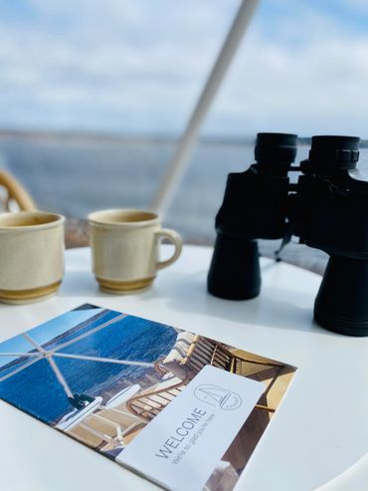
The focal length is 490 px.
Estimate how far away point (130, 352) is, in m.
0.449
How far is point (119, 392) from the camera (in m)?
0.397
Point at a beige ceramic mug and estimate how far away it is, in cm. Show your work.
Pixel: (128, 249)
Opposite edges: (109, 292), (144, 211)
Apparent size = sqrt((144 - 109)^2 + (292 - 211)^2) = 88 px
Actual size: about 9.8 cm
Distance from the camera = focal length * actual size / apparent size = 490 * 9.8 / 88 = 54.6 cm
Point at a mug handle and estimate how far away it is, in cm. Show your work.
Pixel: (173, 241)
Opposite edges: (165, 267), (170, 229)
Apparent size = sqrt((170 - 165)^2 + (267 - 229)^2) = 38 px
Actual size: about 4.3 cm
Distance from the camera = focal length * actual size / apparent size = 490 * 4.3 / 38 = 55.4 cm
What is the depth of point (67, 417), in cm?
37.6
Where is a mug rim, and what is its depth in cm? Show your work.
Pixel: (130, 224)
Opposite edges: (88, 217), (159, 217)
Apparent size = 159 - 88 = 71 px
Actual size: about 8.3 cm
Distance from the camera = focal length * actual size / apparent size = 490 * 8.3 / 71 = 57.3 cm
